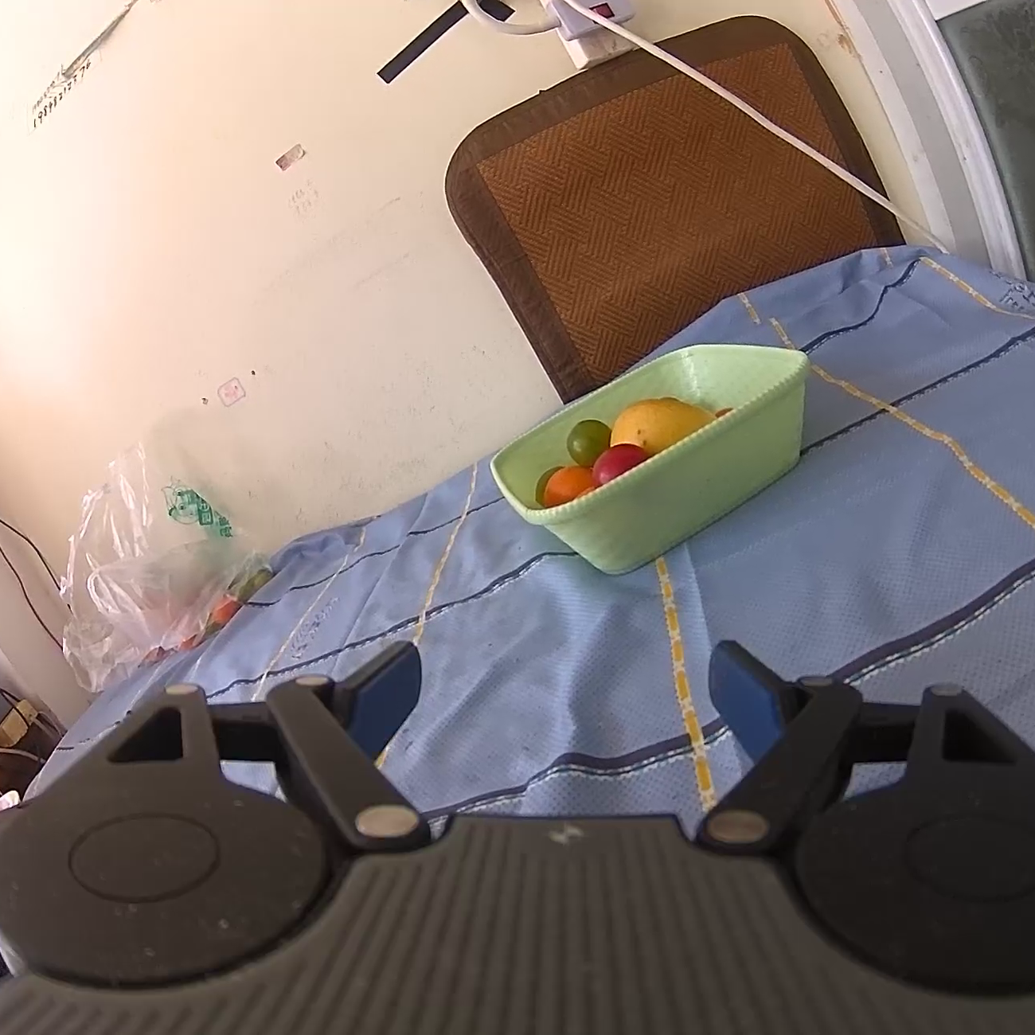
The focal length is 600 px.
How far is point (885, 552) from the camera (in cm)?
21.4
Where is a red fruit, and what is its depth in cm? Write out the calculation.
Location: (619, 461)
Edges: (592, 474), (640, 447)
Size in the image = √((640 − 592)² + (474 − 447)²) = 55 px
Physical size ≈ 2.6 cm
Depth = focal length × physical size ÷ size in the image = 600 × 2.6 ÷ 55 = 28.4 cm
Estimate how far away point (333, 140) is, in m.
0.460
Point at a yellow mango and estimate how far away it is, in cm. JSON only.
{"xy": [654, 423], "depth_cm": 28.5}
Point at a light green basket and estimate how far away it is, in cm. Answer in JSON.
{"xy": [695, 493], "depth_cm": 28.1}
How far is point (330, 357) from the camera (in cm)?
56.1
